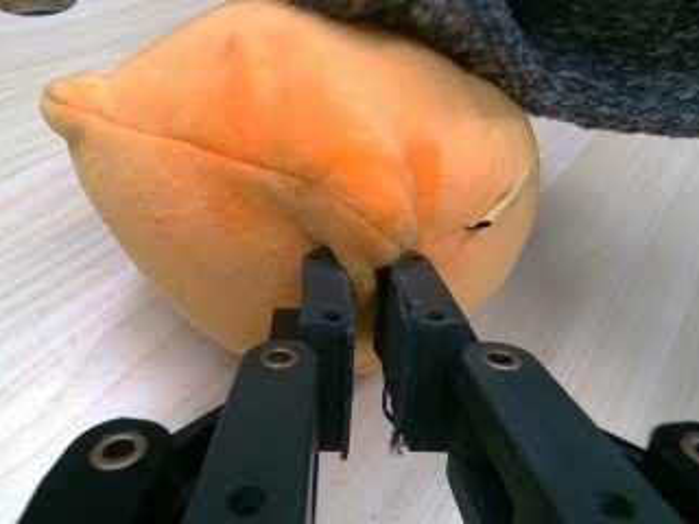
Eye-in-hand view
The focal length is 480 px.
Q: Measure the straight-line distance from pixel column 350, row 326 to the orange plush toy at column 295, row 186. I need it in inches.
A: About 1.2in, straight-line.
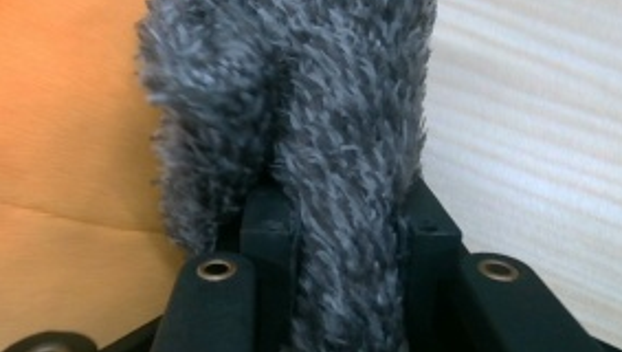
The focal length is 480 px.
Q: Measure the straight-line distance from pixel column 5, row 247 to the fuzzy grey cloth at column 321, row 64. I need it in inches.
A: About 4.2in, straight-line.
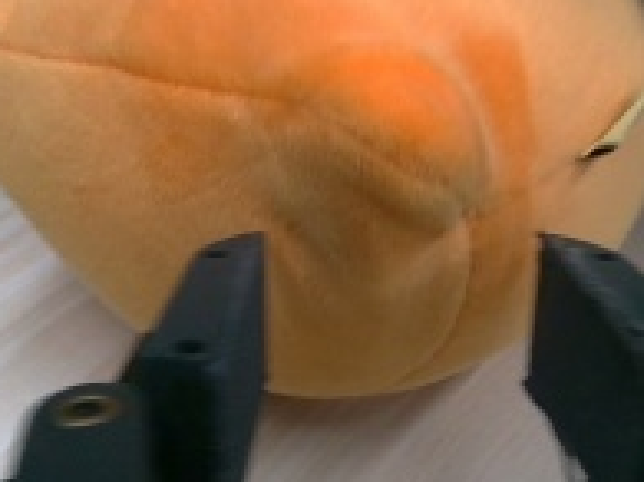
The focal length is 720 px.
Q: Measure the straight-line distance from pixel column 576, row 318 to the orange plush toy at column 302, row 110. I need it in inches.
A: About 2.0in, straight-line.
